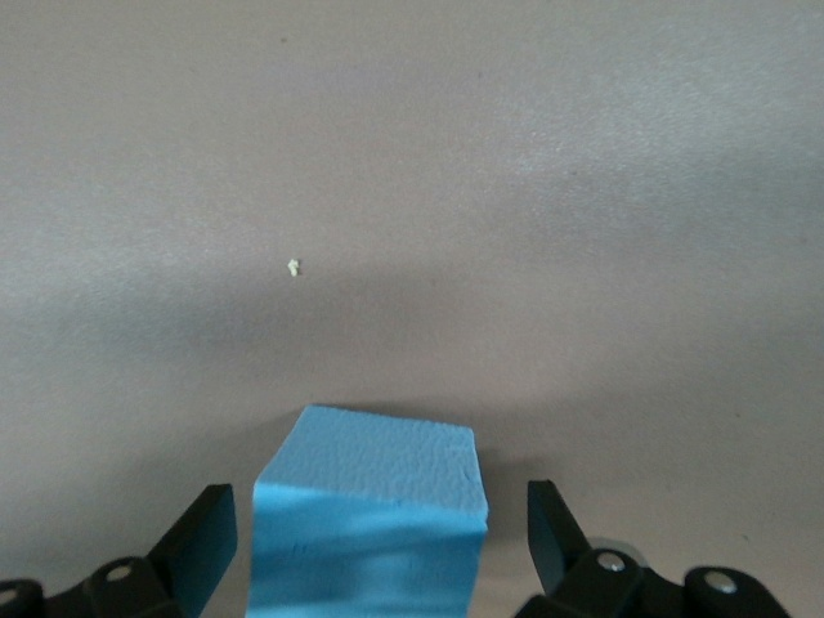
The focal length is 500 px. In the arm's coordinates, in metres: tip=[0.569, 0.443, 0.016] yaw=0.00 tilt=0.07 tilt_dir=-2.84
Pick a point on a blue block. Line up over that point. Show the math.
Blue block: pixel (371, 515)
Going straight down, the gripper lands at: (382, 492)
Offset right in the picture: about 0.002 m
Offset up in the picture: about 0.016 m, after correcting for the viewing angle (in raw pixels, the point is below the landing spot)
Picture right, in the arm's axes = (cos(yaw), sin(yaw)) = (cos(0.00), sin(0.00)) = (1.000, 0.000)
Picture up, in the arm's axes = (-sin(yaw), cos(yaw)) = (0.000, 1.000)
Move = offset right * picture right + offset up * picture up = 0.002 * (1.000, 0.000) + 0.016 * (0.000, 1.000) = (0.002, 0.016) m
Goal = tip + move = (0.569, 0.443) + (0.002, 0.016) = (0.571, 0.459) m
Length of the move = sqrt(0.002^2 + 0.016^2) = 0.016 m
Lined up already (within 0.02 m)? 0.016 < 0.02, so yes
